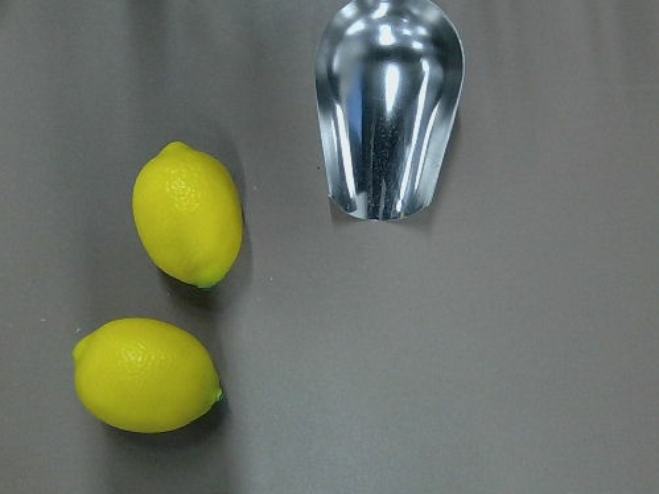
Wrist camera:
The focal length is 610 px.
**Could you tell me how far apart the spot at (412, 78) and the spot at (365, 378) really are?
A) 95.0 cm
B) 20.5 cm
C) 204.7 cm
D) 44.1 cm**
B

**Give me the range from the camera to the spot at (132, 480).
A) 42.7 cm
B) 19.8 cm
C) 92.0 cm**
A

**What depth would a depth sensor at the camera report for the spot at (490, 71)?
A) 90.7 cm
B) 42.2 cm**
B

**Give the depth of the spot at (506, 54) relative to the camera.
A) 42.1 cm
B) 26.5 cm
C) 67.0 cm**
A

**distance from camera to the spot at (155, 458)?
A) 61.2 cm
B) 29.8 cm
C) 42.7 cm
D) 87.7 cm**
C

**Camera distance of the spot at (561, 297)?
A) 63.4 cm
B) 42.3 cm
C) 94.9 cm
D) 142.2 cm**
B

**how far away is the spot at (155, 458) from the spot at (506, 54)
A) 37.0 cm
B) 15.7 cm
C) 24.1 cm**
A

